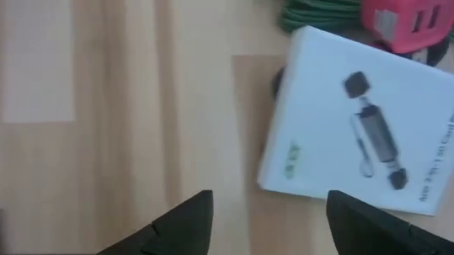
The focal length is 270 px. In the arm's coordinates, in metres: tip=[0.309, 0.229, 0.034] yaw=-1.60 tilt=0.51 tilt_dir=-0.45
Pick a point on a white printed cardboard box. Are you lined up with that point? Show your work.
White printed cardboard box: at (374, 112)
Going straight down, the gripper lands at: (244, 194)
Error right in the picture ~ 0.064 m
Error up in the picture ~ 0.044 m
Picture right, in the arm's axes = (cos(yaw), sin(yaw)) = (cos(-1.60), sin(-1.60)) = (-0.029, -1.000)
Picture up, in the arm's axes = (-sin(yaw), cos(yaw)) = (1.000, -0.029)
Move = error right * picture right + error up * picture up = 0.064 * (-0.029, -1.000) + 0.044 * (1.000, -0.029) = (0.042, -0.065) m
Goal = tip + move = (0.309, 0.229) + (0.042, -0.065) = (0.351, 0.164) m
Length of the move = sqrt(0.042**2 + (-0.065)**2) = 0.077 m
Lined up (within 0.02 m)? 0.077 >= 0.02, so no
